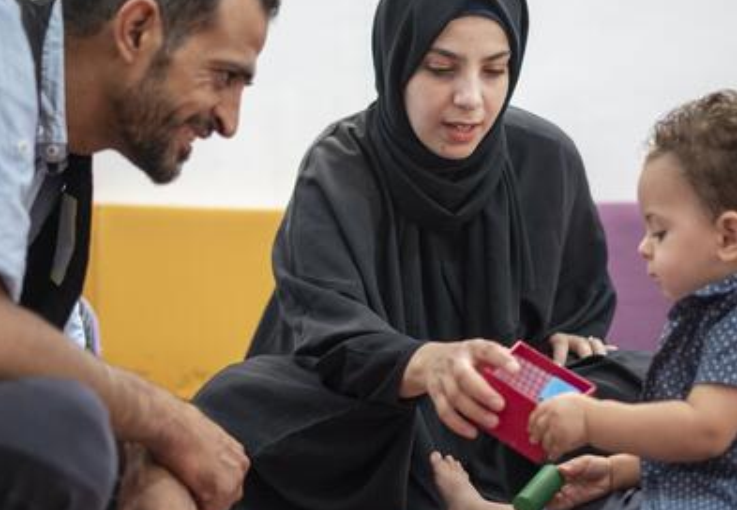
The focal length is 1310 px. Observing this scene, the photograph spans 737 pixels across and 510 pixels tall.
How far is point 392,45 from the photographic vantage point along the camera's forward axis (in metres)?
2.21

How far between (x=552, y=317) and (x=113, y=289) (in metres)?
1.23

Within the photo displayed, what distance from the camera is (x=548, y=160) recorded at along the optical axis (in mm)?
2373

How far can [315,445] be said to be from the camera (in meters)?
2.08

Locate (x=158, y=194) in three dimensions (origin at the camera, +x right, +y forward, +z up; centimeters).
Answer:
(-54, 341, 16)

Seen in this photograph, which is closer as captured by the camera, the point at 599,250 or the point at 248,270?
the point at 599,250

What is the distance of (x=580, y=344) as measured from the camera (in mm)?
2201

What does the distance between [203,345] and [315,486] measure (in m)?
1.11

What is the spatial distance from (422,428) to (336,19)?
163 cm

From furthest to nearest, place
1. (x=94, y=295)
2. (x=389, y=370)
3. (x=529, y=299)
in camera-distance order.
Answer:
(x=94, y=295) > (x=529, y=299) > (x=389, y=370)

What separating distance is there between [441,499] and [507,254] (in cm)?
44

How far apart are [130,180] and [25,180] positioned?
2.12 meters

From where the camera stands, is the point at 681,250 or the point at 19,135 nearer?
the point at 19,135

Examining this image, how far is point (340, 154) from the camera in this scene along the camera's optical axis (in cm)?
227

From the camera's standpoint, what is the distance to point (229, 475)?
1429 mm

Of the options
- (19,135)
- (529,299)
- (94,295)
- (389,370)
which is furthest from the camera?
(94,295)

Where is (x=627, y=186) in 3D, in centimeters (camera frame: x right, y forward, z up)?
(68, 344, 18)

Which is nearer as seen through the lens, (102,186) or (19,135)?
(19,135)

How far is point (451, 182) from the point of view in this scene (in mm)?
2206

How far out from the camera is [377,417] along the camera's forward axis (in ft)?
6.76

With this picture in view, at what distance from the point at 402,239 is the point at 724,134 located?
0.78 metres

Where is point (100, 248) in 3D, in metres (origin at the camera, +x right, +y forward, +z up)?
(-0.65, 3.17, 0.02)

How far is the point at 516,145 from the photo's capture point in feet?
7.81
